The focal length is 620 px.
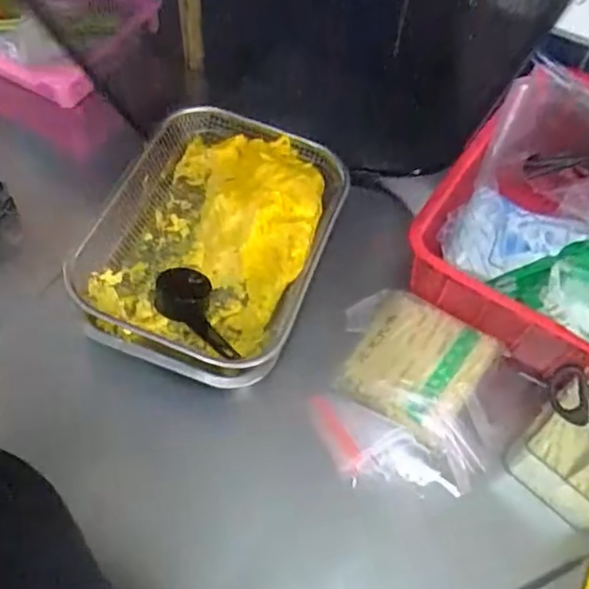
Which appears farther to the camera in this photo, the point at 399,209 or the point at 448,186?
the point at 399,209

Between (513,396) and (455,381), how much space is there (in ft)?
0.204

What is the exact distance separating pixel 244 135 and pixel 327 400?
1.064 feet

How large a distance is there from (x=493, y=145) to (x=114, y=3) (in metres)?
0.535

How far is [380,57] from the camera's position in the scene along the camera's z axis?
2.862ft

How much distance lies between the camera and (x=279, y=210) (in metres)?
0.641

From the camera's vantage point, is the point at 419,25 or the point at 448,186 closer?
the point at 448,186

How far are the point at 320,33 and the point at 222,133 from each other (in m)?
0.209

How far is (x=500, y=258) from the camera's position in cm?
66.2

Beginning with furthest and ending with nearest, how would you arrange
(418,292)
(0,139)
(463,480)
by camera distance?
(0,139), (418,292), (463,480)

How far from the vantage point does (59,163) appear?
103.6 cm

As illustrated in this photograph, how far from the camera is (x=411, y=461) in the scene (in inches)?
22.04

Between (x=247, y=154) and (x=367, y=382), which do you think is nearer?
(x=367, y=382)

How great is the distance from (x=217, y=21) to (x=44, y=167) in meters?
0.436

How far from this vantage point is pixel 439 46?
0.838 metres

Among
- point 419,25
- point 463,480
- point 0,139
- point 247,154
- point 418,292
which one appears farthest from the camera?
point 0,139

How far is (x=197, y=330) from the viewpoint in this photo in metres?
0.609

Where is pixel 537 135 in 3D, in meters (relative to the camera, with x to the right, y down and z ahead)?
(0.265, -0.172, 0.736)

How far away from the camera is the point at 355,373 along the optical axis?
586 mm

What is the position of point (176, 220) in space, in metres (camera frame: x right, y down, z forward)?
(-0.130, -0.079, 0.677)

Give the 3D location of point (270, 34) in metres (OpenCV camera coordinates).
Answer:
(-0.034, -0.327, 0.828)

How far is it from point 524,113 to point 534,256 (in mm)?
153

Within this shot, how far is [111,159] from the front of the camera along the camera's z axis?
3.314 feet
